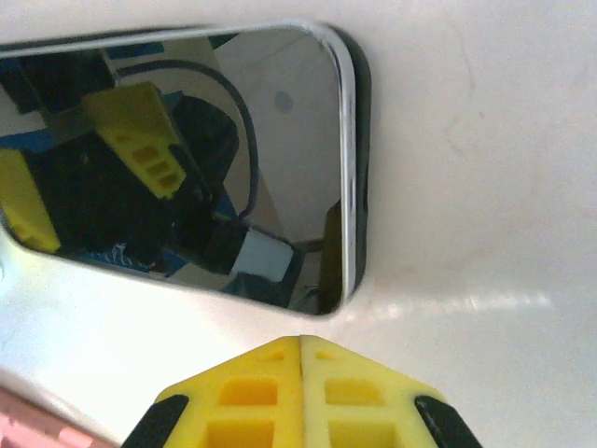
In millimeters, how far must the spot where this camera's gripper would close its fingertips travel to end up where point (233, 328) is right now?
48

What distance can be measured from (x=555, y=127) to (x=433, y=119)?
0.024 meters

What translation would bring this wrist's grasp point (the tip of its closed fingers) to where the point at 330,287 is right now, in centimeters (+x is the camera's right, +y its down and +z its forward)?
(0.8, -1.6, 1.1)

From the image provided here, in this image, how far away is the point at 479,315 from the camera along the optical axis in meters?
0.097

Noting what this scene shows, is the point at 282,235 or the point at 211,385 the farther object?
the point at 282,235

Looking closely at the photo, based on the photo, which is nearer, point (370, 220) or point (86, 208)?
point (370, 220)

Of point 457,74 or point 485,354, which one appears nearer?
point 457,74

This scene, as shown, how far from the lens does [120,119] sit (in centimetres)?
11.3

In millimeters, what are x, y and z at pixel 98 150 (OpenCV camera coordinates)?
(-66, -24, 121)

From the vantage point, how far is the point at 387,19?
0.261ft

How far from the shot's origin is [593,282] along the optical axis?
8.4cm

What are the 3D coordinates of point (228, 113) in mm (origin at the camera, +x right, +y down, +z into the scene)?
(-18, -29, 97)

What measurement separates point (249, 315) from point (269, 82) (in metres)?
0.079

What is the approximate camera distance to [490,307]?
0.095 metres

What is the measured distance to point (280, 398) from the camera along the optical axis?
0.212 ft

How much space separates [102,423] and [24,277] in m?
0.094

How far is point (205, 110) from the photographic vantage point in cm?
10.0

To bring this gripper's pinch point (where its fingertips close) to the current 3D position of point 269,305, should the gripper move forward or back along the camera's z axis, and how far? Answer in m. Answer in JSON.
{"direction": "forward", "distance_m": 0.025}

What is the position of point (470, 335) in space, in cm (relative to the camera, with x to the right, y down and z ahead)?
(4.8, 3.1, 10.0)

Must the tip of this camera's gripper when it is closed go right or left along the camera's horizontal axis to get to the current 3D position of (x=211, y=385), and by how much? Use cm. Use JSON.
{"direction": "left", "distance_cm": 1.7}

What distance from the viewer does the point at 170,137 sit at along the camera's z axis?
108 mm

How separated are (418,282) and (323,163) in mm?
42

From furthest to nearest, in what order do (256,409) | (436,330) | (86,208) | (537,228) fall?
(86,208)
(436,330)
(537,228)
(256,409)

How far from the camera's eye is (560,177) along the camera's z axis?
3.08 inches

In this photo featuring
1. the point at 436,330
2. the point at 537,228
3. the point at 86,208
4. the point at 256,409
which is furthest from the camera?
the point at 86,208

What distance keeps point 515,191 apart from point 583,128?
0.017 m

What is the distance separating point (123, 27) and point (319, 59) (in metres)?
0.063
